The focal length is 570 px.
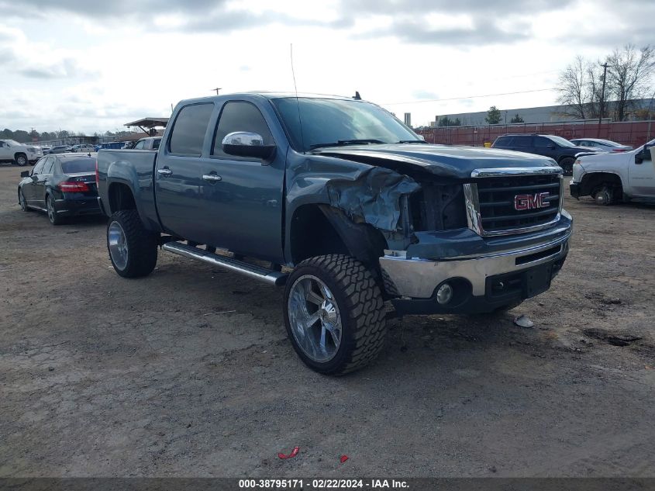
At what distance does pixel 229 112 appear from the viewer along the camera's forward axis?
17.2 feet

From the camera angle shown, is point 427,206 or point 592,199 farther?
point 592,199

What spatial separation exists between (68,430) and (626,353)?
3.90 metres

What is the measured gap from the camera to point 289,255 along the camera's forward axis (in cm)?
448

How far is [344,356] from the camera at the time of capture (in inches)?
148

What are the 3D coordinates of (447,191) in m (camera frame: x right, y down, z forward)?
(0.78, -0.35, 3.66)

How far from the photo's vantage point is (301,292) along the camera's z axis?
13.8 ft

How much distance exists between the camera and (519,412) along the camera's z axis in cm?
343

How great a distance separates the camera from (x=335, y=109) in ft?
16.8

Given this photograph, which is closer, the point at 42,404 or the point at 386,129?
the point at 42,404

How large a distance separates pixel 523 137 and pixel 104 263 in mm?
18557

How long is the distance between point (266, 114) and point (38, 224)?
9.49 meters

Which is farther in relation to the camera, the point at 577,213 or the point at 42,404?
the point at 577,213

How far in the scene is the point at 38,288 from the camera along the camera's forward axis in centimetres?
675

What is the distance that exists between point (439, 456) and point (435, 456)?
0.07ft

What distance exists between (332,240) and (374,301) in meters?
0.91

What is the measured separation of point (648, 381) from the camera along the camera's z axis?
12.4 feet

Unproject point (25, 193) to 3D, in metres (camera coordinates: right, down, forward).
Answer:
(-7.38, -1.27, 13.88)

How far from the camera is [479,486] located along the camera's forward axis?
2.71 meters

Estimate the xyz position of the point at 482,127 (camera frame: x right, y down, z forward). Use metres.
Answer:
(11.69, -8.88, 42.75)

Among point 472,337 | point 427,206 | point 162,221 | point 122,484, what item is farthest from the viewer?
point 162,221

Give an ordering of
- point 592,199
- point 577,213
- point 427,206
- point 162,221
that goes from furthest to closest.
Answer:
point 592,199 > point 577,213 > point 162,221 > point 427,206

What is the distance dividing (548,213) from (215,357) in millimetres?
2768
